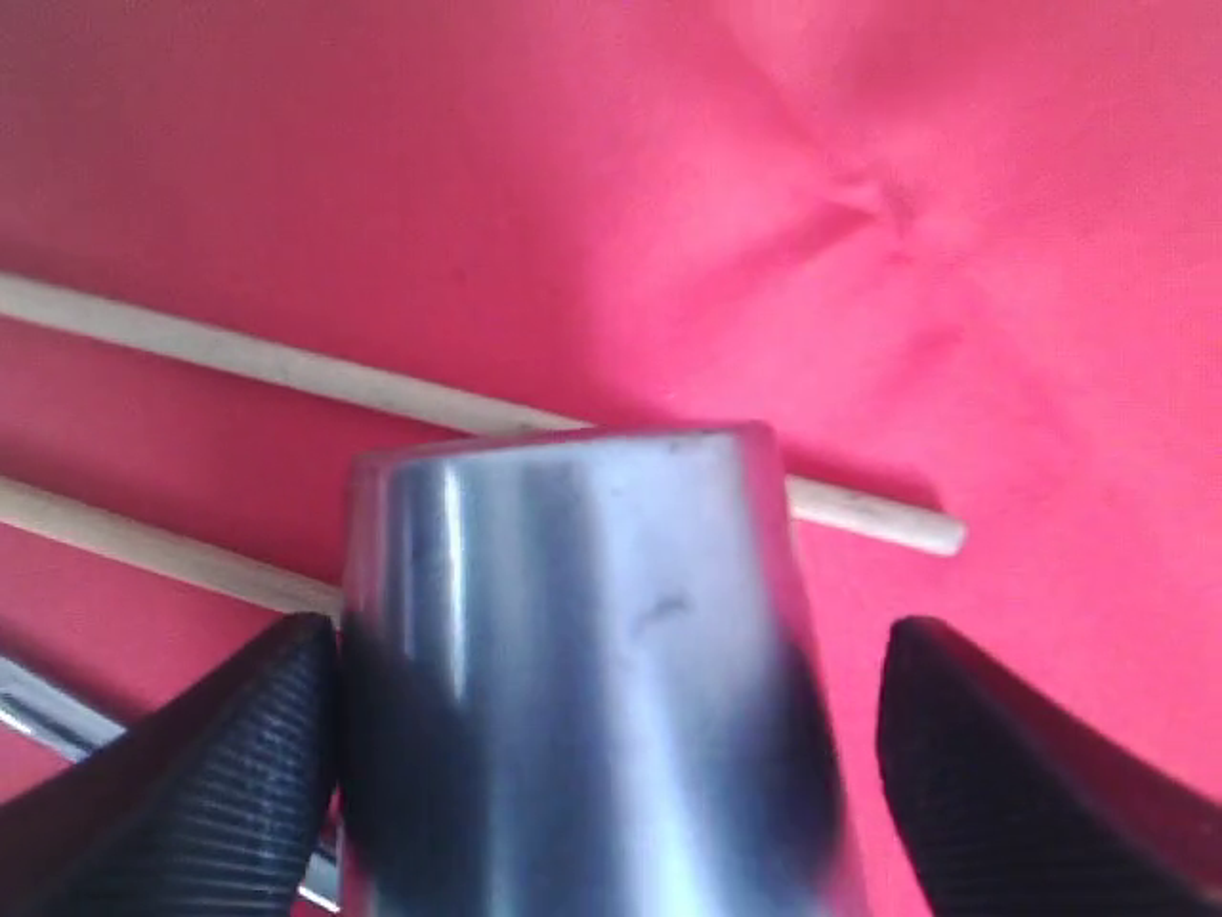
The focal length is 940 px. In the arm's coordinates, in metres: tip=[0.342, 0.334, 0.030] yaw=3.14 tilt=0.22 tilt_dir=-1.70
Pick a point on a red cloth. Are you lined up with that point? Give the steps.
Red cloth: at (902, 230)
Spot straight below the gripper: (619, 684)
Error right in the picture ~ 0.052 m
Error up in the picture ~ 0.061 m
Picture right, in the arm's axes = (cos(yaw), sin(yaw)) = (cos(3.14), sin(3.14)) = (-1.000, 0.002)
Picture up, in the arm's axes = (-sin(yaw), cos(yaw)) = (-0.002, -1.000)
Move = error right * picture right + error up * picture up = 0.052 * (-1.000, 0.002) + 0.061 * (-0.002, -1.000) = (-0.052, -0.061) m
New position = tip + move = (0.342, 0.334) + (-0.052, -0.061) = (0.290, 0.273) m
Length of the move = sqrt((-0.052)**2 + (-0.061)**2) = 0.080 m
Lined up (within 0.02 m)? 0.080 >= 0.02, so no
